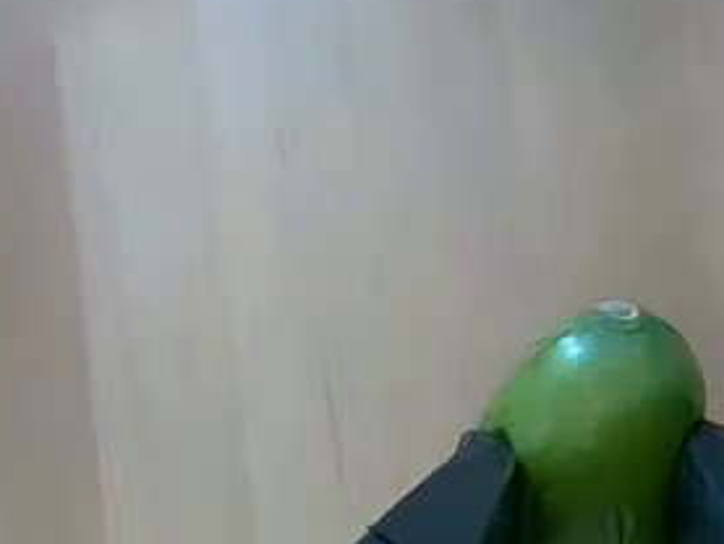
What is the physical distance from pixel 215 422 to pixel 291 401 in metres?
0.03

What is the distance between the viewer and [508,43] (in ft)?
0.85

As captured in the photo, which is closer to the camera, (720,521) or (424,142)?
(720,521)

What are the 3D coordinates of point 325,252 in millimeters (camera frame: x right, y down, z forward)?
(-10, -6, 267)

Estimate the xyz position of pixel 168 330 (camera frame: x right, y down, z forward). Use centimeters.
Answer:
(-5.8, 1.9, 27.8)

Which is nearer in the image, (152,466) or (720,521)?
(720,521)

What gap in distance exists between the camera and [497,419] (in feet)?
0.33

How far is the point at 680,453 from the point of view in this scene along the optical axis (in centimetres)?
9.3

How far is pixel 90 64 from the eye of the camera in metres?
0.30

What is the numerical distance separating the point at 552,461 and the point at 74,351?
0.22 metres

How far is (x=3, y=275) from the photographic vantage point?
29.5cm

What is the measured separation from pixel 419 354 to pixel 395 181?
5.3 cm

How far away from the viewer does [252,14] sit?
11.13 inches

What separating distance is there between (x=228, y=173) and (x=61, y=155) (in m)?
0.06

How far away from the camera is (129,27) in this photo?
0.29 m

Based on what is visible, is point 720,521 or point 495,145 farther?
point 495,145

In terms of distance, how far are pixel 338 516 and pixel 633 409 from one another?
18.1cm

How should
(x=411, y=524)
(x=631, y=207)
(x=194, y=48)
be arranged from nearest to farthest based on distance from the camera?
(x=411, y=524), (x=631, y=207), (x=194, y=48)

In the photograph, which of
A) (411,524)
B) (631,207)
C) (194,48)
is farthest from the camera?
(194,48)

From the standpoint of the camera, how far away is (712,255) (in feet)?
0.77

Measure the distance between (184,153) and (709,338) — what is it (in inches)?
6.78

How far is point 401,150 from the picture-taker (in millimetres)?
264

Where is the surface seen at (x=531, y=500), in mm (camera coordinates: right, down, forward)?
(20, 26, 95)
